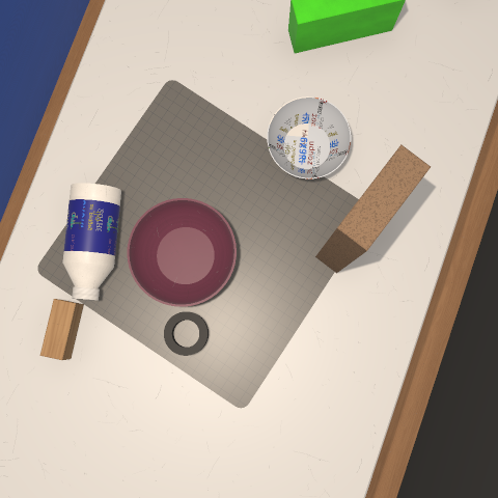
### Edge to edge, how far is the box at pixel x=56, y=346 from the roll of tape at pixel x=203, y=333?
102mm

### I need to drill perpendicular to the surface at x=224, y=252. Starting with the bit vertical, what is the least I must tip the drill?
50°

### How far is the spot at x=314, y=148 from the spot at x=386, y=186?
269mm

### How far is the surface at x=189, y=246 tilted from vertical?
90°

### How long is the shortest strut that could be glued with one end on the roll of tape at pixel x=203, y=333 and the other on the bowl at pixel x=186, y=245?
12mm

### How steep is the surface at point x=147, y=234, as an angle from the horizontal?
52°

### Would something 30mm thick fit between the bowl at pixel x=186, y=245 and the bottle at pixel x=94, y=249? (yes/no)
no

